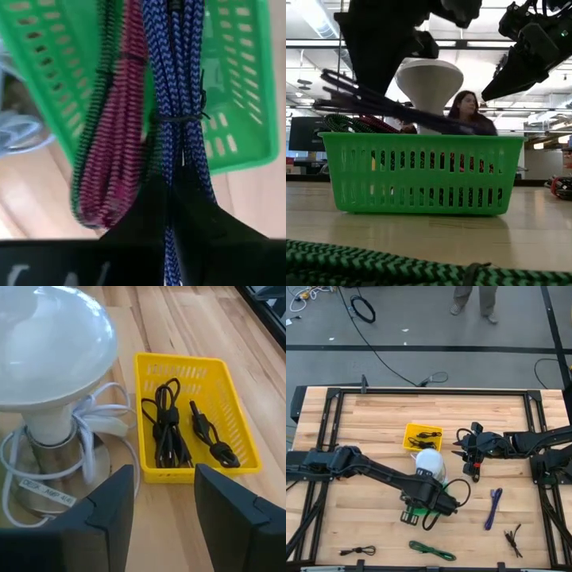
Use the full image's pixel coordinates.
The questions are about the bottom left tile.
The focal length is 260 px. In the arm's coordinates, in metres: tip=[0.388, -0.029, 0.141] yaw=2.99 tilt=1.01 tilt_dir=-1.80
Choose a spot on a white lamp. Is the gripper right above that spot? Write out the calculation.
White lamp: at (17, 341)
Spot straight below the gripper: (132, 551)
Error right in the picture ≈ -0.069 m
Error up in the picture ≈ 0.050 m
Picture right, in the arm's axes = (cos(yaw), sin(yaw)) = (cos(2.99), sin(2.99)) = (-0.989, 0.151)
Picture up, in the arm's axes = (-sin(yaw), cos(yaw)) = (-0.151, -0.989)
Move = error right × picture right + error up × picture up = -0.069 × (-0.989, 0.151) + 0.050 × (-0.151, -0.989) = (0.061, -0.060) m
Goal = tip + move = (0.388, -0.029) + (0.061, -0.060) = (0.449, -0.089) m
Length of the move = √(0.061² + (-0.060)²) = 0.086 m
Lined up (within 0.02 m)? 0.086 ≥ 0.02, so no
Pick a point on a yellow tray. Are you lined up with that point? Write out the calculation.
Yellow tray: at (240, 437)
Spot straight below the gripper: (132, 551)
Error right in the picture ≈ 0.104 m
Error up in the picture ≈ 0.101 m
Picture right, in the arm's axes = (cos(yaw), sin(yaw)) = (cos(2.99), sin(2.99)) = (-0.989, 0.151)
Picture up, in the arm's axes = (-sin(yaw), cos(yaw)) = (-0.151, -0.989)
Move = error right × picture right + error up × picture up = 0.104 × (-0.989, 0.151) + 0.101 × (-0.151, -0.989) = (-0.118, -0.084) m
Goal = tip + move = (0.388, -0.029) + (-0.118, -0.084) = (0.270, -0.113) m
Length of the move = √((-0.118)² + (-0.084)²) = 0.145 m
Lined up (within 0.02 m)? 0.145 ≥ 0.02, so no
